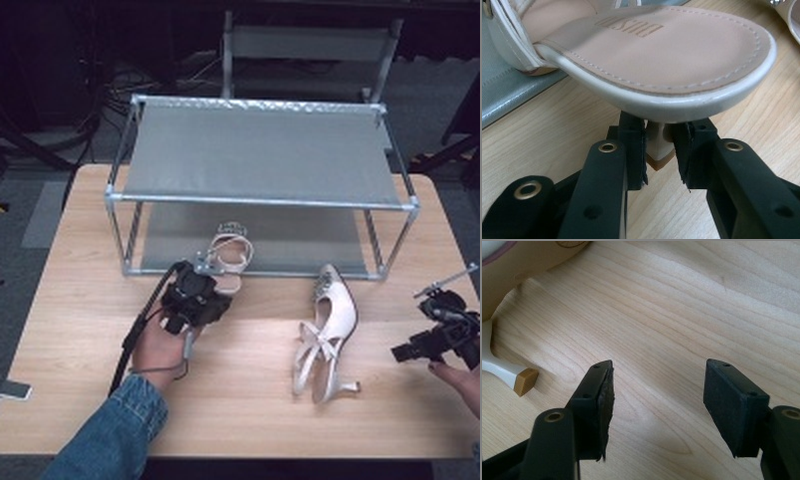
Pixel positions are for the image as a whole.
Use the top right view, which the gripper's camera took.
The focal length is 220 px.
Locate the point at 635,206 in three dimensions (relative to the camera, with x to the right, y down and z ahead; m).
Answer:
(-0.003, 0.052, 0.130)

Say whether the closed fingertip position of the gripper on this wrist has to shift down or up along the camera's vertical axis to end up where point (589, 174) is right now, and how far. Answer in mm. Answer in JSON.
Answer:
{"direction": "down", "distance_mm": 21}

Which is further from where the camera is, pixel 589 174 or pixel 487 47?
pixel 487 47

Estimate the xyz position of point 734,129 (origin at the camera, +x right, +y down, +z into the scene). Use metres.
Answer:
(0.067, 0.008, 0.154)

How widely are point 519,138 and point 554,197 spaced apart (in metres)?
0.094

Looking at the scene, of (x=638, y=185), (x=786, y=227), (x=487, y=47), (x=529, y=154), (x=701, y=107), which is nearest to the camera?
(x=786, y=227)

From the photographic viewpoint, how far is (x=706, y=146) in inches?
3.27

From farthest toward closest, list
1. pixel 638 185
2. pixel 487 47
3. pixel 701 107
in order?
pixel 487 47, pixel 638 185, pixel 701 107

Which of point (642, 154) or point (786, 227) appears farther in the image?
point (642, 154)

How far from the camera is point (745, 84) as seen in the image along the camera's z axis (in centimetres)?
6.9

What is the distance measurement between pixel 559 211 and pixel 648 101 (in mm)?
43

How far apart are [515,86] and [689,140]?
127 mm

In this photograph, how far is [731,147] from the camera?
3.03 inches

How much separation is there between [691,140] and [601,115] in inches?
3.26

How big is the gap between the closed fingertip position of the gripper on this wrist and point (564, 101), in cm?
7.5

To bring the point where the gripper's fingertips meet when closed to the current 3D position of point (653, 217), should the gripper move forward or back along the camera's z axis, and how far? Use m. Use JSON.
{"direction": "forward", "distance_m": 0.021}

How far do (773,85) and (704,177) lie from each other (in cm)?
12.8

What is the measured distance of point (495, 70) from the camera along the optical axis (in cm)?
15.4

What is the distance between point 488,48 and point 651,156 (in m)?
0.149

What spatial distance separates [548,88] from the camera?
0.155 meters

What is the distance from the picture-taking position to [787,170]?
0.145 metres

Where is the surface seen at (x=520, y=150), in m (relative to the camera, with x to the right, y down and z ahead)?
(-0.077, 0.020, 0.137)

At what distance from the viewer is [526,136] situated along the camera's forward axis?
141 mm

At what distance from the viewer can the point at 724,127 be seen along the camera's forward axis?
15.4 cm

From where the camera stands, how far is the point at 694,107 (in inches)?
2.65

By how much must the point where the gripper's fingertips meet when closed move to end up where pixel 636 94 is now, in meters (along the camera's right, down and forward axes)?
(-0.007, -0.004, -0.037)

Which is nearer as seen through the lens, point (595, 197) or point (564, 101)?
point (595, 197)
